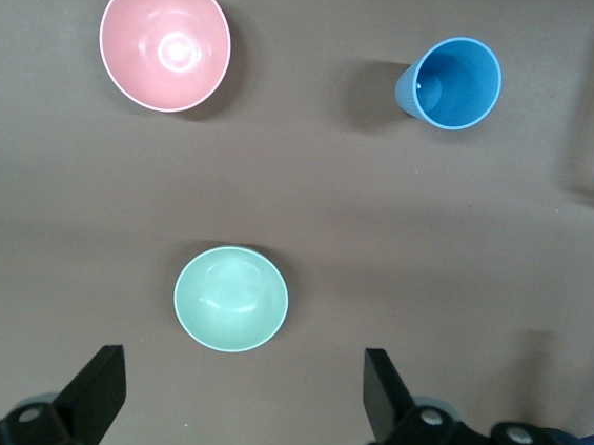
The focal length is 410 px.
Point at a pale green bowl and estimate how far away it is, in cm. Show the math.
Pixel: (231, 298)
Edges: (173, 298), (288, 298)
Size in pixels = 288 - 173 = 115 px
True size ≈ 13.9 cm
Distance = focal length * true size / size in pixels = 410 * 13.9 / 115 = 49.6 cm
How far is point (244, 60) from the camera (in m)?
0.470
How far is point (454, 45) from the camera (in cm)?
38.2
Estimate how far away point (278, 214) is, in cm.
51.1
